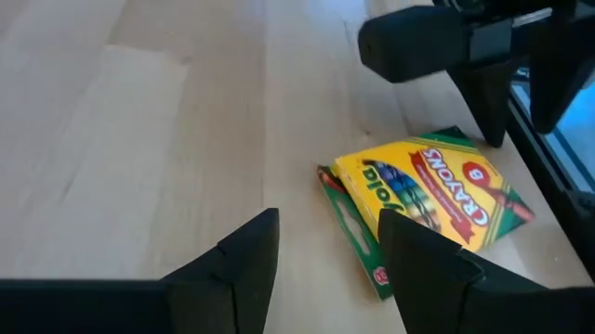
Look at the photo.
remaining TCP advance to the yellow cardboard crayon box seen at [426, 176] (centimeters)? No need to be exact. The yellow cardboard crayon box seen at [426, 176]: 6 cm.
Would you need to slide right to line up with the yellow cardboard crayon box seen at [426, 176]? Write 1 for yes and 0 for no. 1
